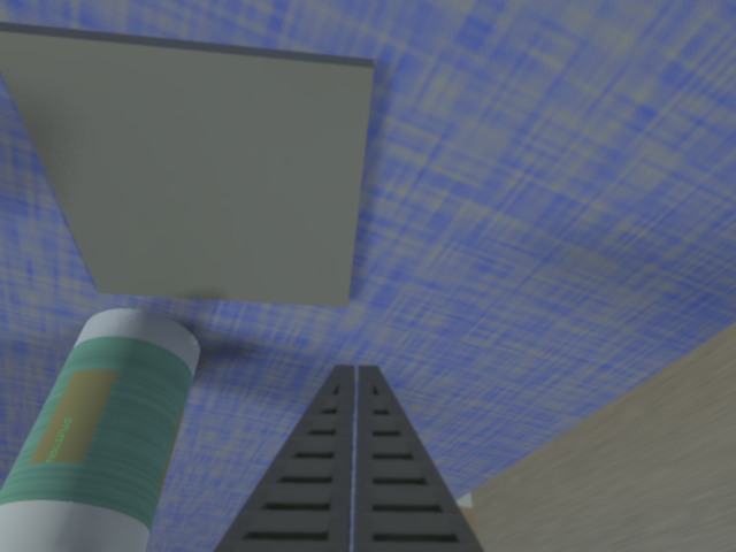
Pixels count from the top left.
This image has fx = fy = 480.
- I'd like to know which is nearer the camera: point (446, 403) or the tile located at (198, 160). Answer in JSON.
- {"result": "tile located at (198, 160)"}
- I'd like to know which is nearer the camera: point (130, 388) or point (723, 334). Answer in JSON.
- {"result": "point (130, 388)"}
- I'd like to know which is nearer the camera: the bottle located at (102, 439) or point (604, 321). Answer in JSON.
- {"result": "bottle located at (102, 439)"}
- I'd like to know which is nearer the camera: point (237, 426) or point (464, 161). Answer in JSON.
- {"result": "point (464, 161)"}
